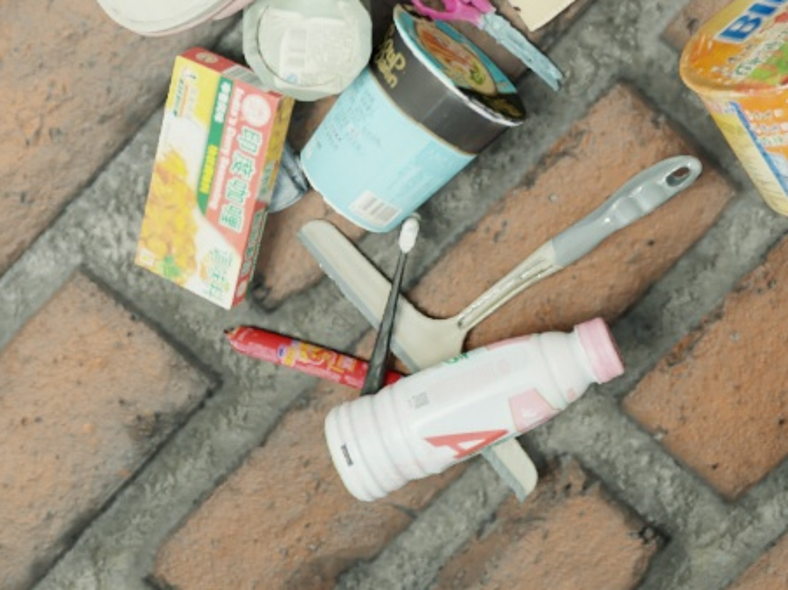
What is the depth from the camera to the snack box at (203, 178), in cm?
103.6
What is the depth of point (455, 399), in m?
1.02
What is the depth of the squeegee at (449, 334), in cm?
107.8
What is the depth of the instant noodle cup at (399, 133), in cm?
102.8
